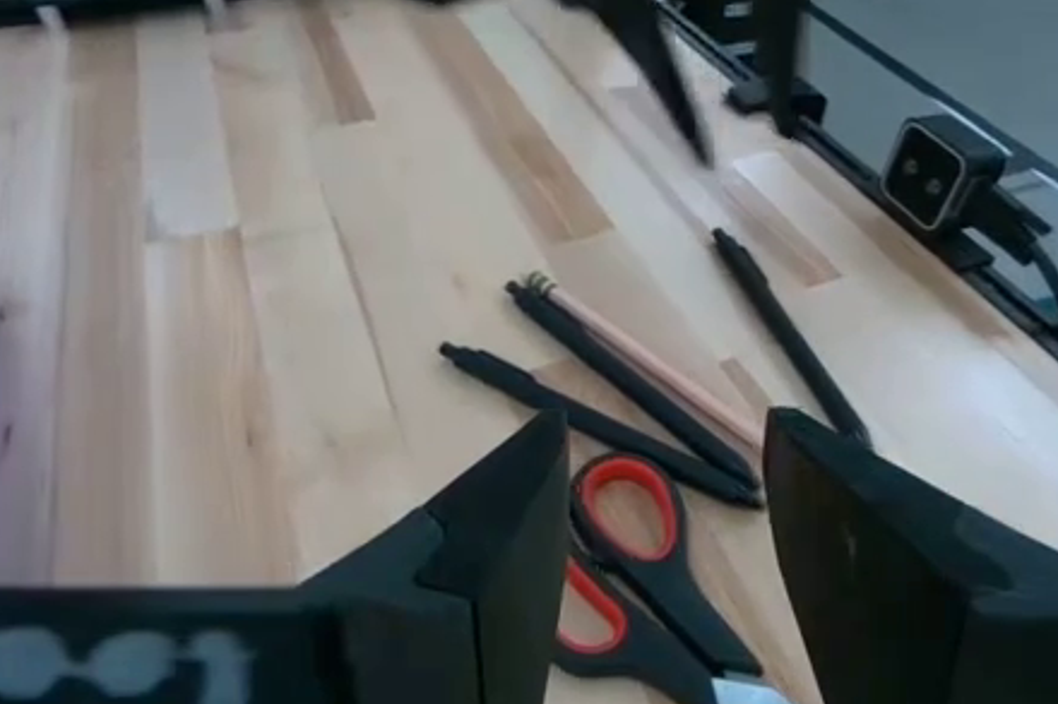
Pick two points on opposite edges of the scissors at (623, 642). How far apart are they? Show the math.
True span ≈ 4.8 cm
Edge pixels: (570, 673), (703, 597)
Apparent span = √((703 − 570)² + (673 − 597)²) = 153 px
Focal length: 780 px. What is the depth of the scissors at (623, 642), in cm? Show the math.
Distance = focal length × true span ÷ apparent span = 780 × 4.8 ÷ 153 = 24.5 cm
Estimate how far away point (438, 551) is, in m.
0.07
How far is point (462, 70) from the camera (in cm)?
52.2
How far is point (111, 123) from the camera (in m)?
0.45
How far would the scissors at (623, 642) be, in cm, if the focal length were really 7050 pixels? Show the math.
Distance = focal length × true span ÷ apparent span = 7050 × 4.8 ÷ 153 = 221.2 cm
